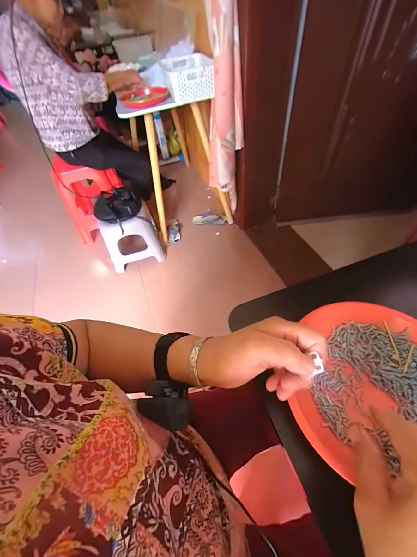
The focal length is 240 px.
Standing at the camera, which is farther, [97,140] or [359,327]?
[97,140]

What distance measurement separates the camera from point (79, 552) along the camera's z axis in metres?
0.14

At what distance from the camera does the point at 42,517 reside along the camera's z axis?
0.14 meters

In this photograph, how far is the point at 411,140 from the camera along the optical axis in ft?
3.70

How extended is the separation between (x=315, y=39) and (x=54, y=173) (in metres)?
1.26

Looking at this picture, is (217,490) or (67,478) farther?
(217,490)

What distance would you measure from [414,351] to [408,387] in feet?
0.15

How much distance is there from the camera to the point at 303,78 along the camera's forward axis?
941 millimetres

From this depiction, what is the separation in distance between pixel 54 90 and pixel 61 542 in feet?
4.82

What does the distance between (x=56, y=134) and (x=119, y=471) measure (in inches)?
56.93

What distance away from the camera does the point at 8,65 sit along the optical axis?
38.15 inches

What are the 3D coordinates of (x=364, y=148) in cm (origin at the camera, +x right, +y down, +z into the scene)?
(76.9, -63.8, 118.0)

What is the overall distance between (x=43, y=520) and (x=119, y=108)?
50.20 inches

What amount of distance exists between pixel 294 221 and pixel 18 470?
5.391 ft

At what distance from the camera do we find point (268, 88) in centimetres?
94.7

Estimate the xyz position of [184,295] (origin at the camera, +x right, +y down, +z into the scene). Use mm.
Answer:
(-218, 154, 2221)

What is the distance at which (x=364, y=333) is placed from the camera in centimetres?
30.6

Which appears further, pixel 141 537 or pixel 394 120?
pixel 394 120

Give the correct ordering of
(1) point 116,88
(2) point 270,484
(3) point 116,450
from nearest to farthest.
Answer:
(3) point 116,450, (2) point 270,484, (1) point 116,88

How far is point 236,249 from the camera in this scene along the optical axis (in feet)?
5.29

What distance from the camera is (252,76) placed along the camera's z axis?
0.88 meters

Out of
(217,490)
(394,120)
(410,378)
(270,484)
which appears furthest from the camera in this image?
(394,120)

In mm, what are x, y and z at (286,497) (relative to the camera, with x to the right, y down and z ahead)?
(238, 664, 729)
